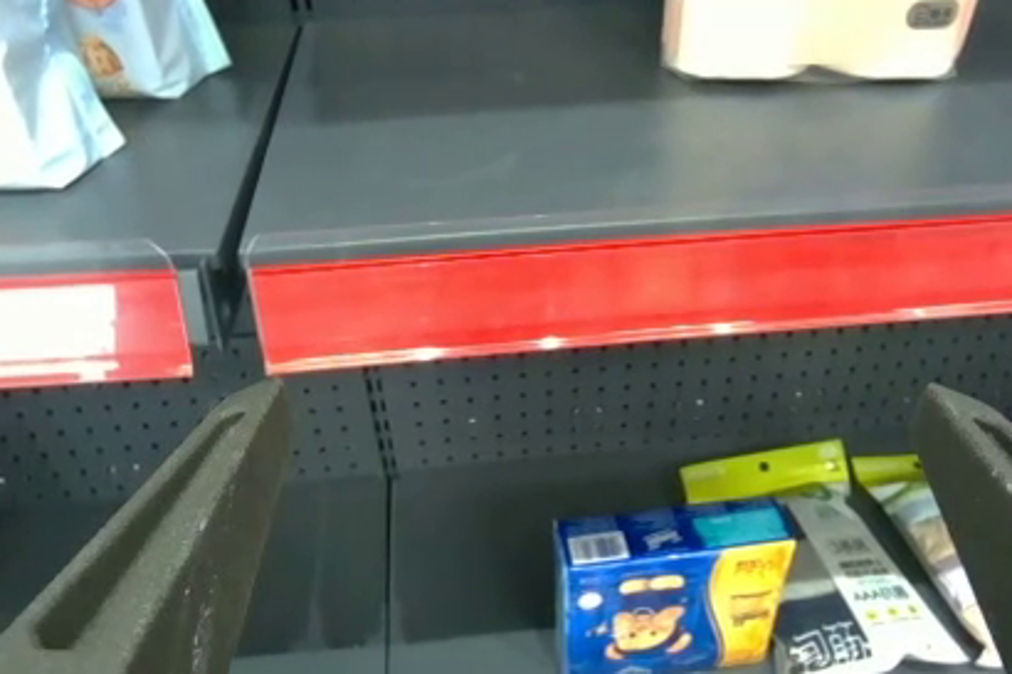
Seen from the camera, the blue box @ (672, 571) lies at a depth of fifty-five centimetres.
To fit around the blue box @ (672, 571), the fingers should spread sixteen centimetres.
